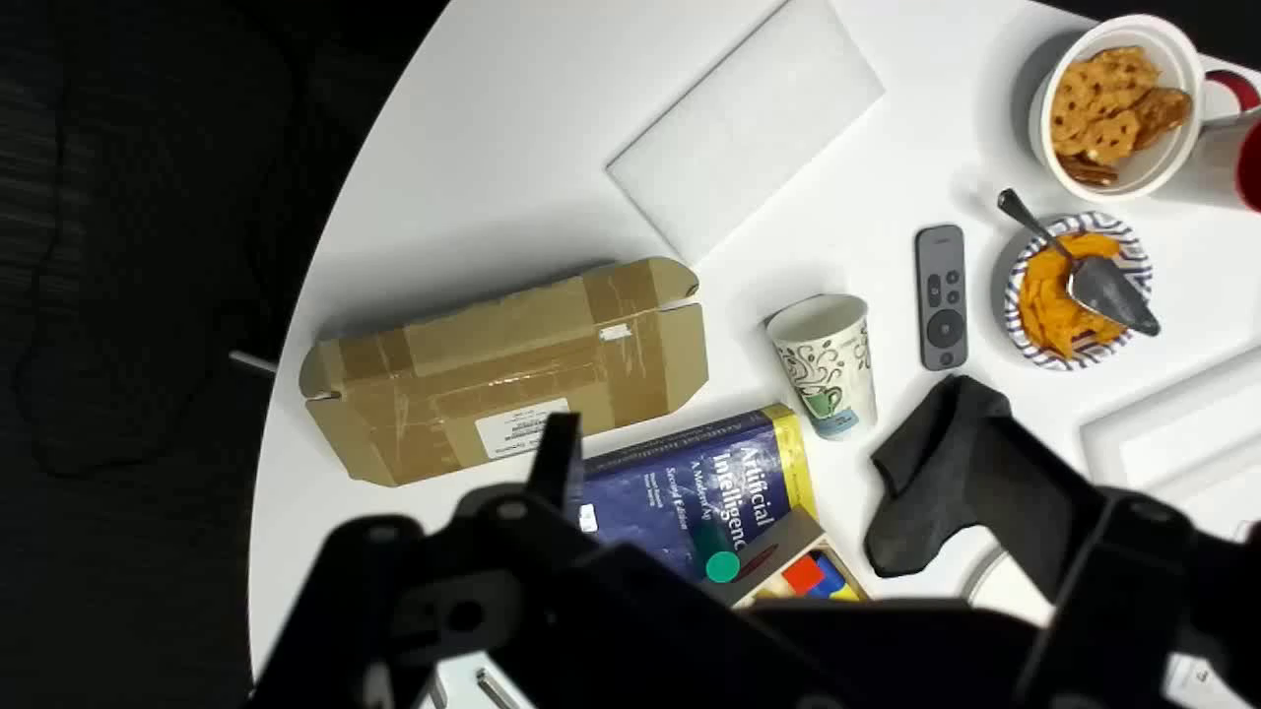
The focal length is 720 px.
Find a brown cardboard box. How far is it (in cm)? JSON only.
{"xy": [513, 340], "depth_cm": 54.6}
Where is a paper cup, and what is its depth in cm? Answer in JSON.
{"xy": [828, 375], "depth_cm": 61.8}
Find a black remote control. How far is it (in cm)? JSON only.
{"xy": [943, 296], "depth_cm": 69.0}
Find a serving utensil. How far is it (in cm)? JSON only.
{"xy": [1109, 291], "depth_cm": 67.9}
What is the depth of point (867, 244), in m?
0.672
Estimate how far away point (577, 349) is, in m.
0.560
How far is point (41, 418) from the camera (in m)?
1.481
